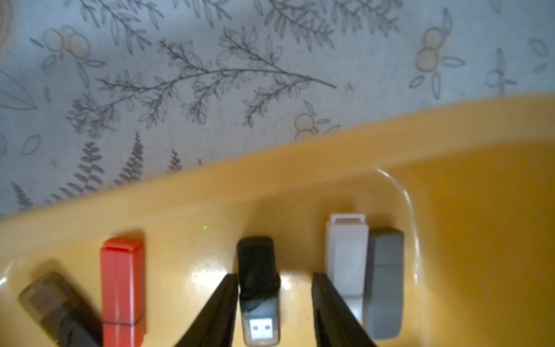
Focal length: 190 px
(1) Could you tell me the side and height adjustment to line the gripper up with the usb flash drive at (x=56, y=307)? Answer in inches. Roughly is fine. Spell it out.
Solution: left: four inches, down: zero inches
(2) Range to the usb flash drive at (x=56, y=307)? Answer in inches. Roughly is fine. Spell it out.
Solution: four inches
